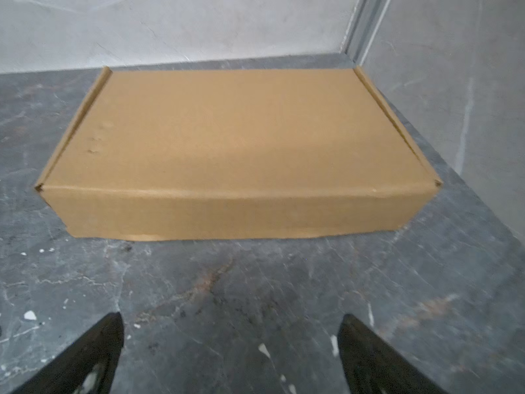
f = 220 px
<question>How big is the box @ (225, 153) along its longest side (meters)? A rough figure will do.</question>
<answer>0.28 m.</answer>
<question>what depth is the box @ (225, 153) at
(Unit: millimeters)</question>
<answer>166 mm.</answer>
